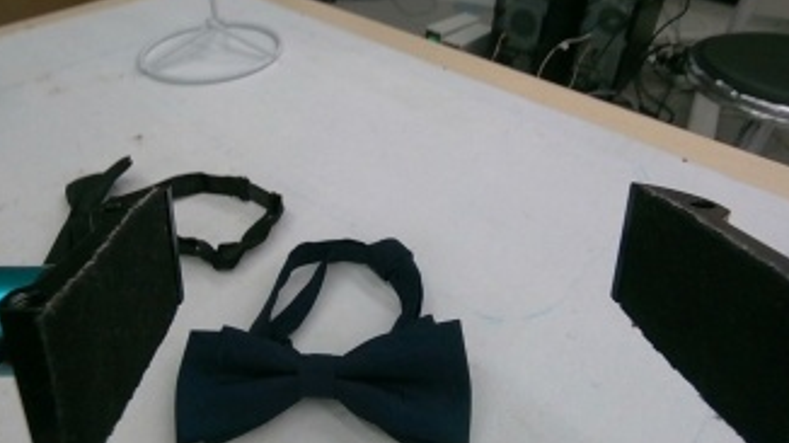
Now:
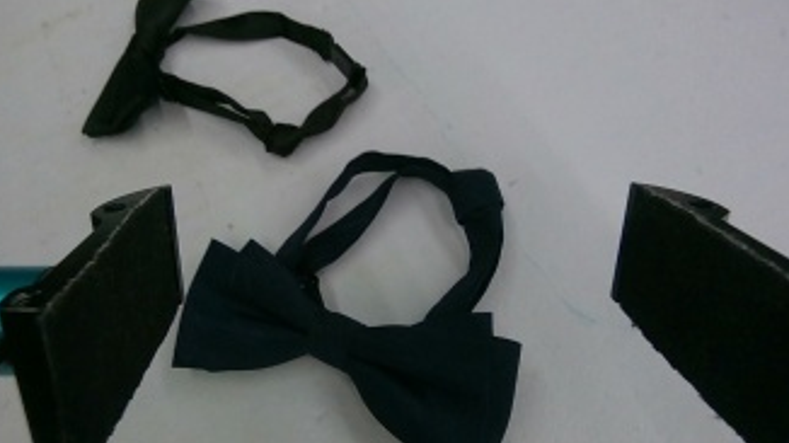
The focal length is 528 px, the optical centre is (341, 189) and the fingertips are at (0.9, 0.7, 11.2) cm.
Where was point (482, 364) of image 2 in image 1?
[438, 344]
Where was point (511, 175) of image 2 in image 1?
[412, 244]
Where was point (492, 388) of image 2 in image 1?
[451, 361]
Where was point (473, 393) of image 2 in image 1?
[438, 376]
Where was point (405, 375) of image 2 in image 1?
[385, 378]
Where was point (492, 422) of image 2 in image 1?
[461, 389]
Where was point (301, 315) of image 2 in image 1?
[286, 362]
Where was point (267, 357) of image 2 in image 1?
[264, 408]
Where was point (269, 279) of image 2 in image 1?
[250, 345]
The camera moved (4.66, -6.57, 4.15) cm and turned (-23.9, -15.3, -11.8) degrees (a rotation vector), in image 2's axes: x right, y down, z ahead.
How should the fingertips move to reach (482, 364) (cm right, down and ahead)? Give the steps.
Match in image 1: (438, 344)
Lens distortion: small
Corrected for the turn = (438, 344) rotated by (23.9, 15.3, 11.8) degrees = (575, 155)
Shift in y = 155 - 364 = -209 px
Pixels from centre = 155 - 189 = -34 px
Depth = (focal length × move down - pixels from centre × move ahead) / shift = (528 × (-6.57) - (-34) × 4.15) / (-209) = (-3468.96 - (-141.1)) / (-209) = -3327.86 / (-209) = 15.9 cm
Right of the camera = (x - centre x) × depth / focal length = (482 - 341) × 15.9 / 528 = 4.2 cm
Down from the camera = (y - centre y) × depth / focal length = (364 - 189) × 15.9 / 528 = 5.3 cm
From the fingertips = (right, down, depth) - fingertips = (4.2, 5.3, 15.9) - (0.9, 0.7, 11.2) = (3.3, 4.6, 4.7) cm
If I closed now, would that point be between the fingertips? no
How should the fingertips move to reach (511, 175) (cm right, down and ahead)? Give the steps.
Match in image 1: (412, 244)
Lens distortion: small
Corrected for the turn = (412, 244) rotated by (23.9, 15.3, 11.8) degrees = (582, 45)
Shift in y = 45 - 175 = -130 px
Pixels from centre = 45 - 189 = -144 px
Depth = (focal length × move down - pixels from centre × move ahead) / shift = (528 × (-6.57) - (-144) × 4.15) / (-130) = (-3468.96 - (-597.6)) / (-130) = -2871.36 / (-130) = 22.1 cm
Right of the camera = (x - centre x) × depth / focal length = (511 - 341) × 22.1 / 528 = 7.1 cm
Down from the camera = (y - centre y) × depth / focal length = (175 - 189) × 22.1 / 528 = -0.6 cm
From the fingertips = (right, down, depth) - fingertips = (7.1, -0.6, 22.1) - (0.9, 0.7, 11.2) = (6.2, -1.3, 10.9) cm
If I closed now, would that point be between the fingertips? no
